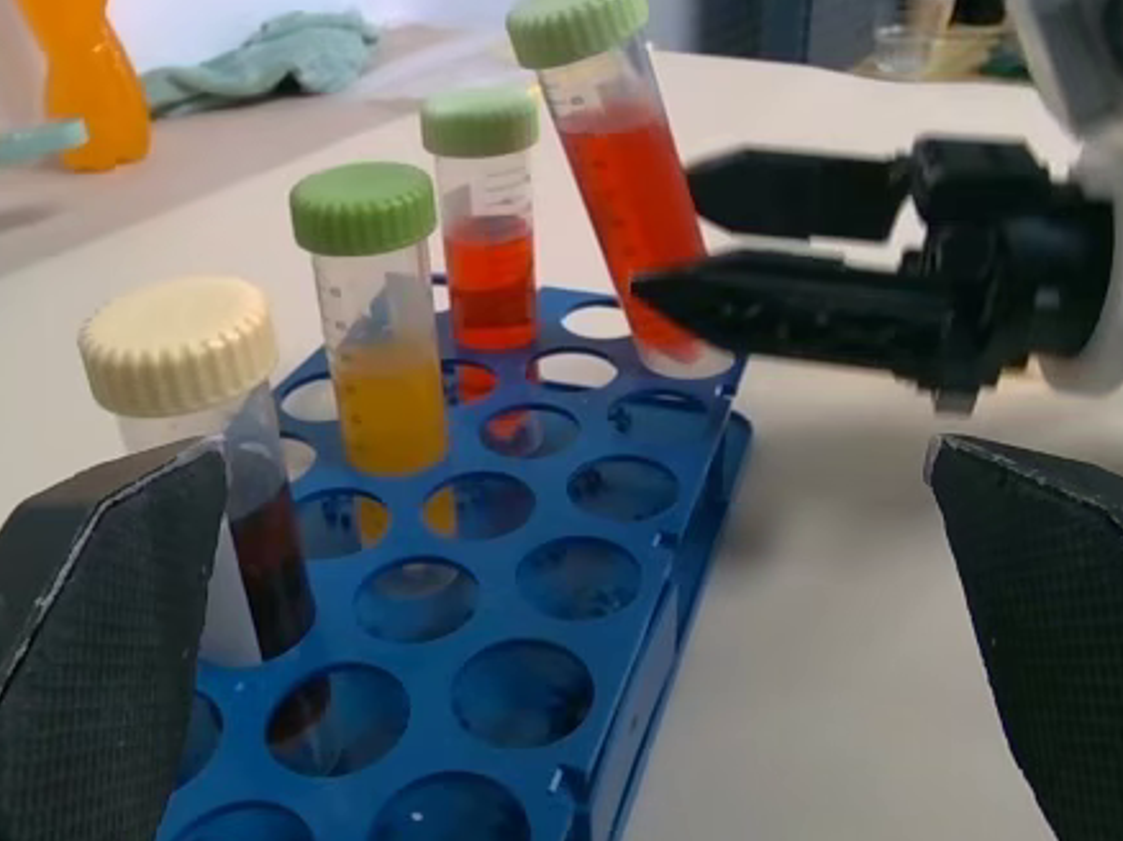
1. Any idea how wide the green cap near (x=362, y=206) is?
About 3.3 cm, judging by the image.
